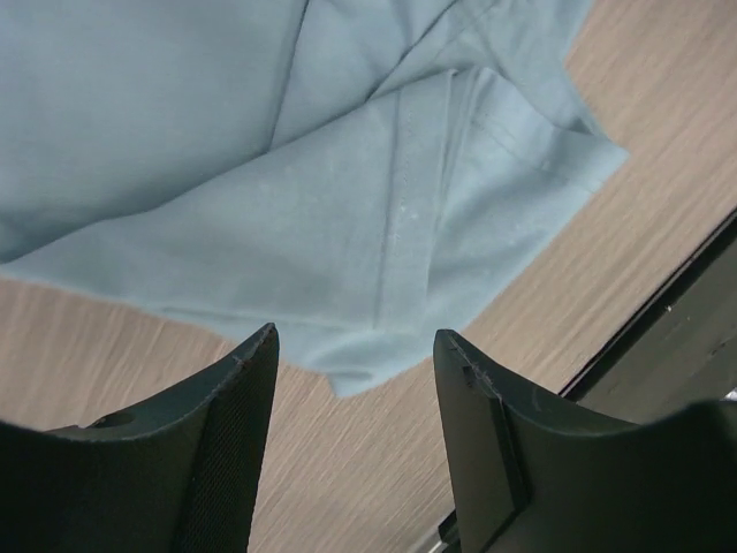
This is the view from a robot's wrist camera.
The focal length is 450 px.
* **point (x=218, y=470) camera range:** 85 mm
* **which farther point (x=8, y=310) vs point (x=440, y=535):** Point (x=440, y=535)
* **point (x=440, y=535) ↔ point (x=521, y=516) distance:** 361 mm
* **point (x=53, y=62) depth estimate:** 192 mm
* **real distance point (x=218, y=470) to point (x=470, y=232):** 179 mm
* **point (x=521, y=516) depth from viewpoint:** 72 mm
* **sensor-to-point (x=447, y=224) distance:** 234 mm
